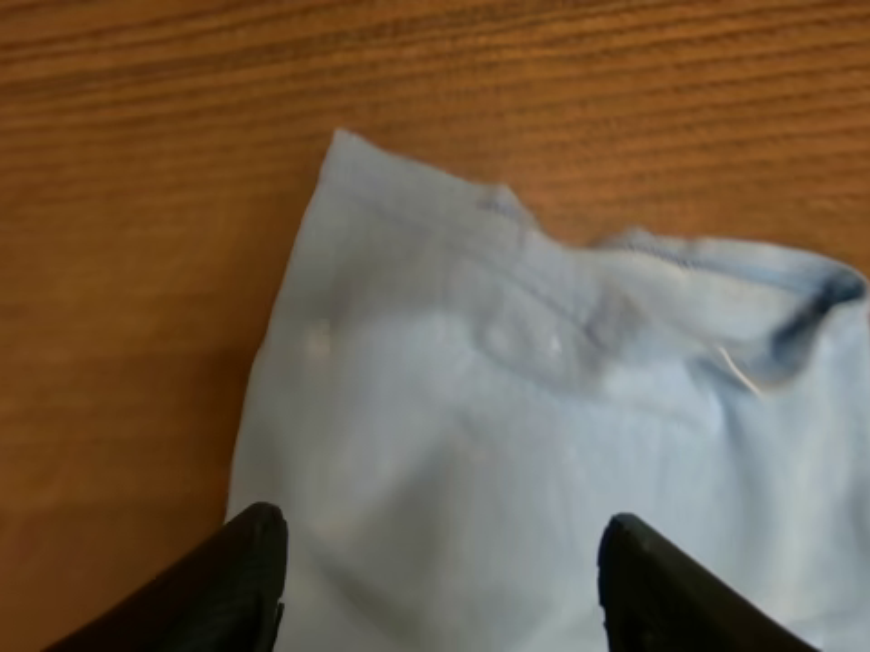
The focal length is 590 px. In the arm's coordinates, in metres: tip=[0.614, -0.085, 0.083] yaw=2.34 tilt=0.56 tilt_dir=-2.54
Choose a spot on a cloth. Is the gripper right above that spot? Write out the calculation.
Cloth: at (515, 386)
Spot straight below the gripper: (416, 465)
Offset right in the picture ≈ 0.030 m
Offset up in the picture ≈ 0.024 m
Picture right, in the arm's axes = (cos(yaw), sin(yaw)) = (cos(2.34), sin(2.34)) = (-0.696, 0.718)
Picture up, in the arm's axes = (-sin(yaw), cos(yaw)) = (-0.718, -0.696)
Move = offset right × picture right + offset up × picture up = 0.030 × (-0.696, 0.718) + 0.024 × (-0.718, -0.696) = (-0.038, 0.005) m
New position = tip + move = (0.614, -0.085) + (-0.038, 0.005) = (0.576, -0.080) m
Length of the move = √((-0.038)² + 0.005²) = 0.038 m
Lined up (within 0.02 m)? 0.038 ≥ 0.02, so no
